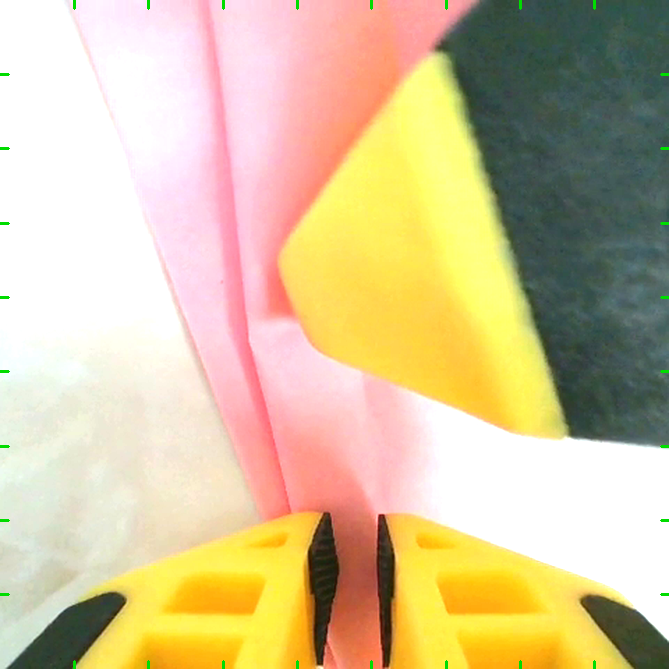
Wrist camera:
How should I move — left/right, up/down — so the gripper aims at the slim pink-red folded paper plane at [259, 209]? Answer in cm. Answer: left: 2 cm, up: 5 cm
